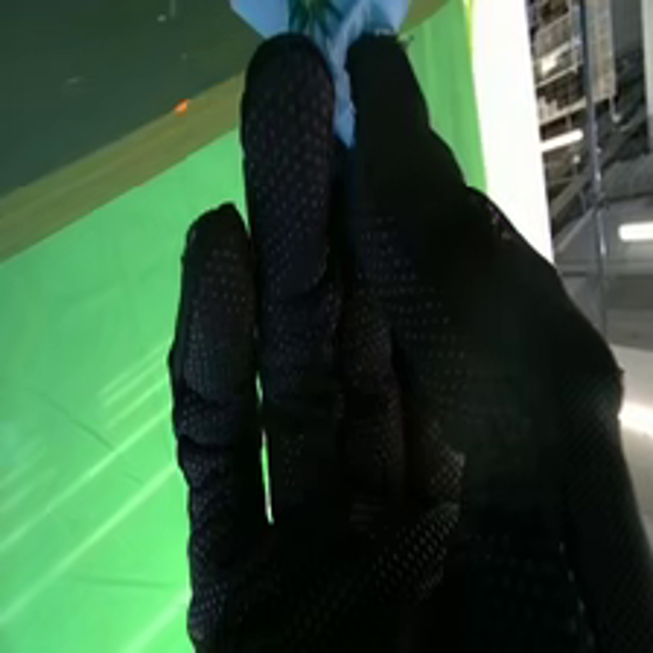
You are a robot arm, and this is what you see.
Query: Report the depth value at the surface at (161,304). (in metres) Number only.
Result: 0.461
